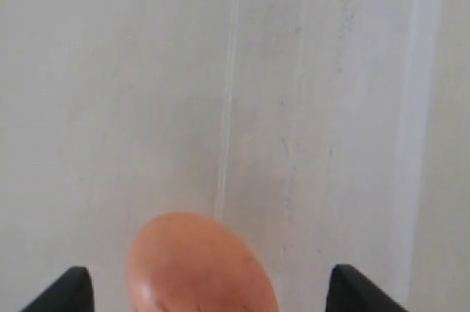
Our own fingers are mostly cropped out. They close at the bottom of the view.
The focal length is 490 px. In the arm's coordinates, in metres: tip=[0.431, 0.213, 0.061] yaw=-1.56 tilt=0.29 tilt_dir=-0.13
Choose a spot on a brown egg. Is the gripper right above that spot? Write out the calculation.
Brown egg: pixel (201, 292)
Going straight down, the gripper lands at: (208, 275)
Error right in the image: about -0.001 m
Error up in the image: about -0.005 m
Image right, in the arm's axes = (cos(yaw), sin(yaw)) = (cos(-1.56), sin(-1.56)) = (0.011, -1.000)
Image up, in the arm's axes = (-sin(yaw), cos(yaw)) = (1.000, 0.011)
Move = error right * image right + error up * image up = -0.001 * (0.011, -1.000) + (-0.005) * (1.000, 0.011) = (-0.005, 0.001) m
Target = tip + move = (0.431, 0.213) + (-0.005, 0.001) = (0.426, 0.214) m
Distance to move = sqrt((-0.005)^2 + 0.001^2) = 0.005 m
Lined up (within 0.02 m)? 0.005 < 0.02, so yes
